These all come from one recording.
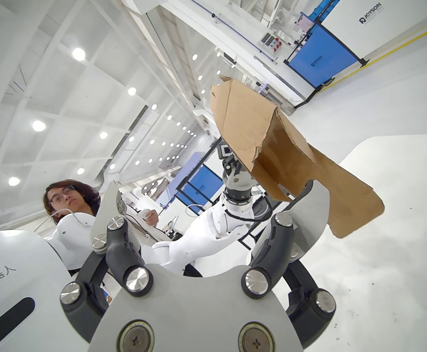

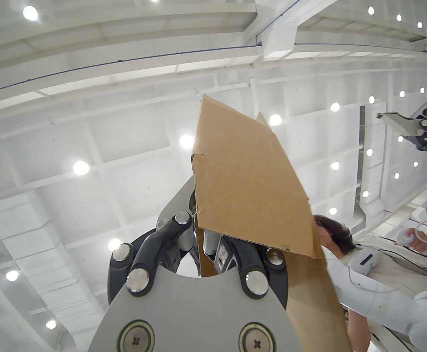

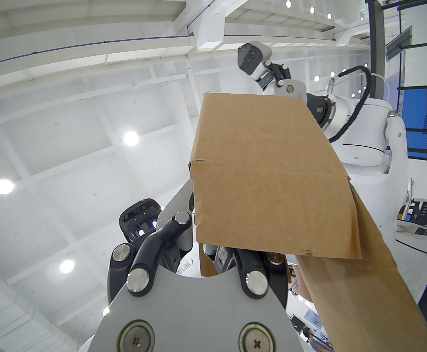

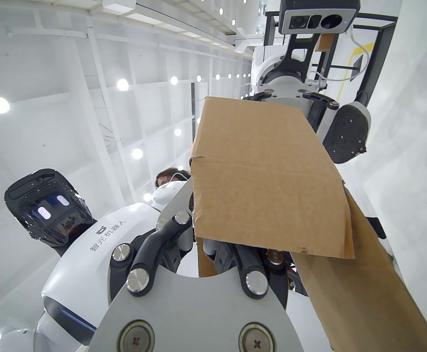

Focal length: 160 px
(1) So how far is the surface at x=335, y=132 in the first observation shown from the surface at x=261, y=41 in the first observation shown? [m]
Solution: 2.74 m
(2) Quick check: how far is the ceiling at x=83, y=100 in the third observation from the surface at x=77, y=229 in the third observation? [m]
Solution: 2.64 m
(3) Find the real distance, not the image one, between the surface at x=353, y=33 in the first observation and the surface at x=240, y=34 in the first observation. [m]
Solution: 2.07 m
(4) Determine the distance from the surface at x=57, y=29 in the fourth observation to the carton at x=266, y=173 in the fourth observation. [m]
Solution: 4.15 m
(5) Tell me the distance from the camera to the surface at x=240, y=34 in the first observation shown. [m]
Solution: 3.17 m
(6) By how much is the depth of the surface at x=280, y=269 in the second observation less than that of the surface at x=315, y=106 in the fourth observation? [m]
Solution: 0.09 m
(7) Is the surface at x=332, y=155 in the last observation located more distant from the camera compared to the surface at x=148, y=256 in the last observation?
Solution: yes
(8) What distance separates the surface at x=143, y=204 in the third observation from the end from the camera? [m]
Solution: 3.98 m
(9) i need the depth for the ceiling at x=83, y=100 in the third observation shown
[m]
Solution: 2.96 m
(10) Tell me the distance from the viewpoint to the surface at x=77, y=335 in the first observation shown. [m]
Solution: 0.24 m
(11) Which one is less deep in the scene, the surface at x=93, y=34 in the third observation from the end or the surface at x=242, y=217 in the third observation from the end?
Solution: the surface at x=242, y=217 in the third observation from the end
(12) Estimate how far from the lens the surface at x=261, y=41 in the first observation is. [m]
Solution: 3.24 m
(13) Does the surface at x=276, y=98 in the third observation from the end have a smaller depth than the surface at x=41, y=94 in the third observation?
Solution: no
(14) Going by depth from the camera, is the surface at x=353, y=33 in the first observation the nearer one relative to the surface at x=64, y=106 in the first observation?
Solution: yes
